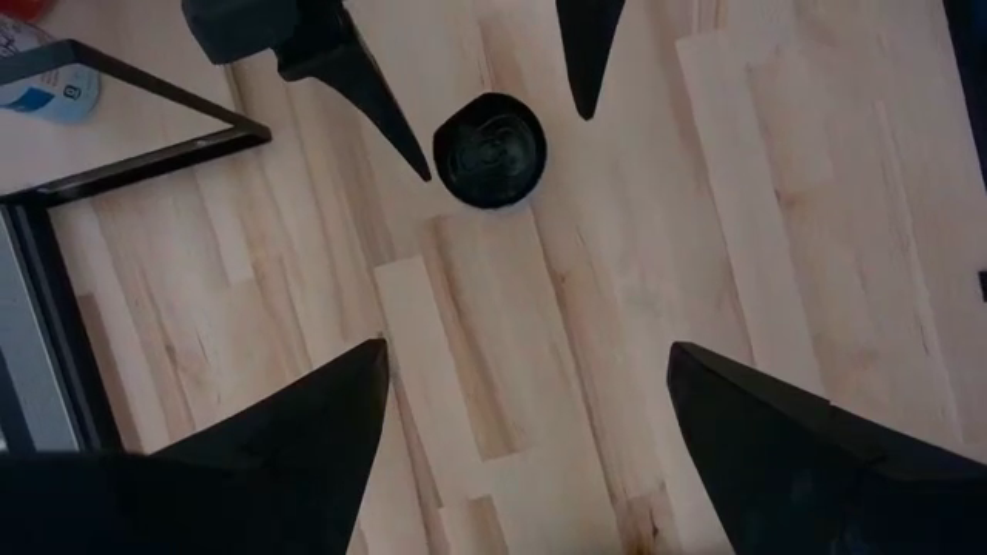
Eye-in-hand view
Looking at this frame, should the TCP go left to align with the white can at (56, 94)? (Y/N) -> Y
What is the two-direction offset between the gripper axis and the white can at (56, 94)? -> left 11.9 inches, up 2.4 inches
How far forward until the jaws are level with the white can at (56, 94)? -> 9.9 inches
